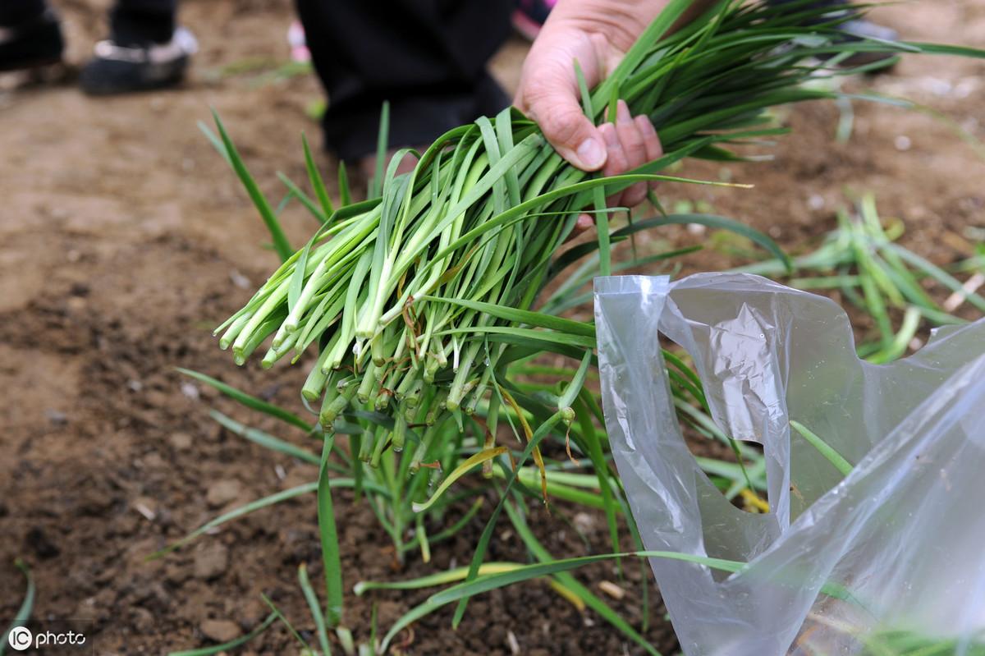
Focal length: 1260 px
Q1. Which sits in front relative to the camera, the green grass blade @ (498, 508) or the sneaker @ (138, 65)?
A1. the green grass blade

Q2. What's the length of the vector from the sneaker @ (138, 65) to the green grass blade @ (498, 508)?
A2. roughly 143.7 centimeters

